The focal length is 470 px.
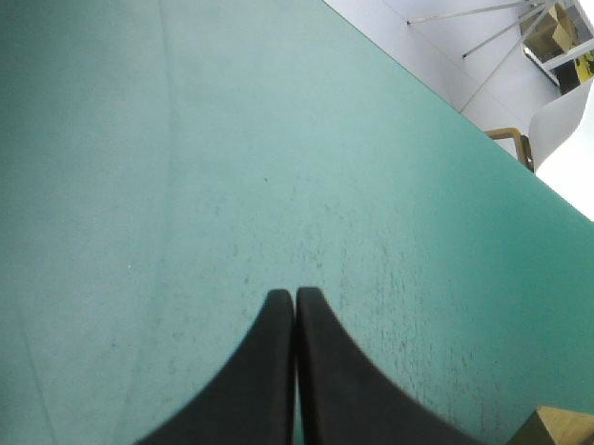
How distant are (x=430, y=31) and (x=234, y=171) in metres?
2.596

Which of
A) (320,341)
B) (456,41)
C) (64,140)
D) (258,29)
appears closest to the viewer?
(320,341)

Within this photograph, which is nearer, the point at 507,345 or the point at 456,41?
the point at 507,345

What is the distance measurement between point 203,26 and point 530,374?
0.506 meters

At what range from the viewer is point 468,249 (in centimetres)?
54.8

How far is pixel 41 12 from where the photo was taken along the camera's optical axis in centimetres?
28.3

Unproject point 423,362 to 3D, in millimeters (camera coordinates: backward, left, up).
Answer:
(-429, -112, -124)

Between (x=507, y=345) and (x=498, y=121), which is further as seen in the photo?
(x=498, y=121)

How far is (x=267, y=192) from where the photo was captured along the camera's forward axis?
364 millimetres

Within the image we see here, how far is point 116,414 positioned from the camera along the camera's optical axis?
24.8 centimetres

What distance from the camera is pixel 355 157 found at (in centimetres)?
45.6

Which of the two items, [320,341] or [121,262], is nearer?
[320,341]

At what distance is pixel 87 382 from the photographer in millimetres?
243

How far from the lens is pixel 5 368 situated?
22.1 centimetres

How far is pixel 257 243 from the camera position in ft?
1.126

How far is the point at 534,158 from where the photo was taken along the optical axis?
6.169 ft

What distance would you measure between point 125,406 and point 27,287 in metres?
0.079

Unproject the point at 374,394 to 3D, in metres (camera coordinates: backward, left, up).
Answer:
(-0.073, -0.012, -0.026)

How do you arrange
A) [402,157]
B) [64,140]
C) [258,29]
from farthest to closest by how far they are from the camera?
[402,157], [258,29], [64,140]

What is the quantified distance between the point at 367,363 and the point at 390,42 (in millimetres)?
2393

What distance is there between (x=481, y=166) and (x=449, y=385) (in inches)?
12.54

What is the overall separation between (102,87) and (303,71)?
204 mm

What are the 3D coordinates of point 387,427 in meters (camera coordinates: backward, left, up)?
(-0.064, -0.012, -0.027)
